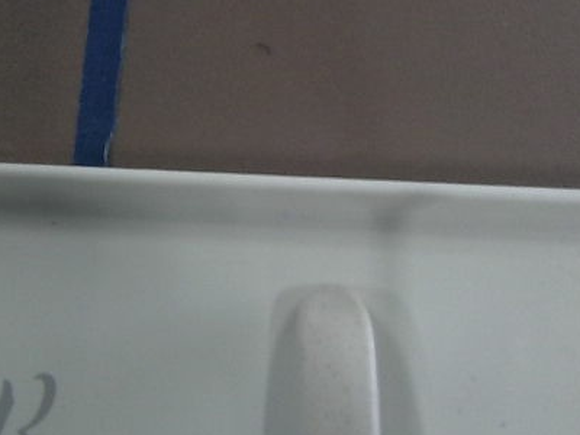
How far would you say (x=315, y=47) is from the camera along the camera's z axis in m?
0.17

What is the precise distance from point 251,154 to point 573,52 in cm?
8.6

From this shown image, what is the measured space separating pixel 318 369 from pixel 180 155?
6.2 centimetres

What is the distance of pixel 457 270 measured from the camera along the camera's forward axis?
16.4 centimetres

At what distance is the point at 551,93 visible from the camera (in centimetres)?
17.0

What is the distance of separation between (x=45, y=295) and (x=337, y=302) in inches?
2.75

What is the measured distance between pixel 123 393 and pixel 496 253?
0.313 feet

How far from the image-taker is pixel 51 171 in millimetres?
161

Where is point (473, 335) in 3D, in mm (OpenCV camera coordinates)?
(44, 28, 163)

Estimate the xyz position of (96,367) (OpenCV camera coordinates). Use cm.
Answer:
(-4.6, 3.6, 16.2)

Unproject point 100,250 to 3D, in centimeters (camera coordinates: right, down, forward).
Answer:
(-4.6, 0.8, 16.5)

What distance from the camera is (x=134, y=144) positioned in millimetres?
170

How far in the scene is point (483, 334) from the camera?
163 mm

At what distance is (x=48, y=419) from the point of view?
0.16 m

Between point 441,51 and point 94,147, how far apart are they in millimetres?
91

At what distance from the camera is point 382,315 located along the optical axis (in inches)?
6.42

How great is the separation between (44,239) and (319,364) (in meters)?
0.07

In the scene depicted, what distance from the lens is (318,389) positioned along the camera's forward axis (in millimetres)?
158
